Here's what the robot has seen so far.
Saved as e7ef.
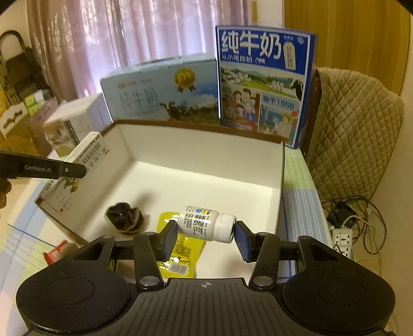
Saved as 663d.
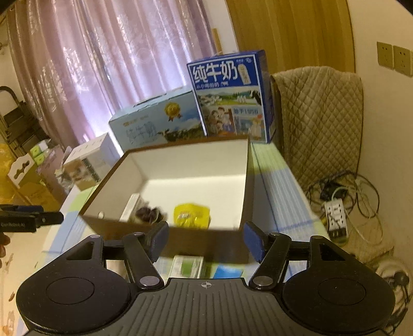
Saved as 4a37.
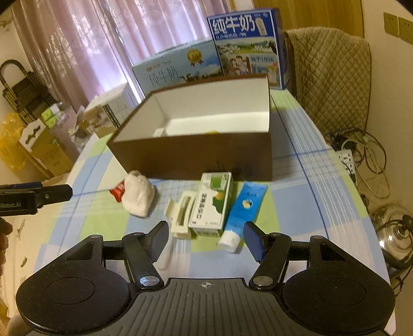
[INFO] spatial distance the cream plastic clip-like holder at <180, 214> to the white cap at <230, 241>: 10.2 cm
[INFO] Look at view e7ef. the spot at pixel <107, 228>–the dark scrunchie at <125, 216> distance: 6.5 cm
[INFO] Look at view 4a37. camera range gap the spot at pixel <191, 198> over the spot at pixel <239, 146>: 4.6 cm
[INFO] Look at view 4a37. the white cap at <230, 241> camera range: 26.5 cm
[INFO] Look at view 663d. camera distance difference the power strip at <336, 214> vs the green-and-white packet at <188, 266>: 25.8 cm
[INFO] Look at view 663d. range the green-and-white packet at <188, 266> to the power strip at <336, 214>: 54.8 cm
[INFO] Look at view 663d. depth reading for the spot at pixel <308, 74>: 52.2 cm
